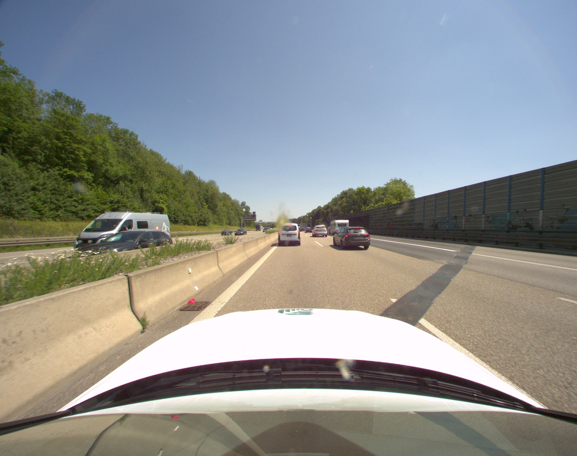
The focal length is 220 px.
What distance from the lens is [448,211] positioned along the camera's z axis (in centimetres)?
2166

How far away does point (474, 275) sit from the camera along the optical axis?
20.6 feet

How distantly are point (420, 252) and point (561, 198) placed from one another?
30.8 ft

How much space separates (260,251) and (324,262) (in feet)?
16.9

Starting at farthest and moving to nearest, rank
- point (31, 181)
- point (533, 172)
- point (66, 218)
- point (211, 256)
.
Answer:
1. point (66, 218)
2. point (31, 181)
3. point (533, 172)
4. point (211, 256)

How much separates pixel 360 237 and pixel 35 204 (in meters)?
33.9

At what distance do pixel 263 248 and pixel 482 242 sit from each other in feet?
53.8

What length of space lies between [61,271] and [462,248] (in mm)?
17059

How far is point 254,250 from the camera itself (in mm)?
12161

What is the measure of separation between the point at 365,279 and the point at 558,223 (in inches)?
597

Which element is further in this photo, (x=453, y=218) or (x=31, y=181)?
(x=31, y=181)

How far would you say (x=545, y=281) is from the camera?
5.55 metres

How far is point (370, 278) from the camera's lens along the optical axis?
6.03 meters

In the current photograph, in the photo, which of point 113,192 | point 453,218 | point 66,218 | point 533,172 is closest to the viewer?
point 533,172

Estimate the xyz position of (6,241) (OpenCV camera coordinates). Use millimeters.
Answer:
(-20670, 1064, 15596)

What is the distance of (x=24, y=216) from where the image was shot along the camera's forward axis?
22.1 metres

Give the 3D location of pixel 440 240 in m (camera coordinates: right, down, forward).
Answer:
(13.50, 1.28, 19.72)

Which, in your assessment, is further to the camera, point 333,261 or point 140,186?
point 140,186

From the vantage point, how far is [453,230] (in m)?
21.0

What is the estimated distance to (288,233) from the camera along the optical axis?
16.3 metres

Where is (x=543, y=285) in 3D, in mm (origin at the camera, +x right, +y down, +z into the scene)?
(6121, 1408, 5265)

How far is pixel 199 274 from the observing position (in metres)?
5.42
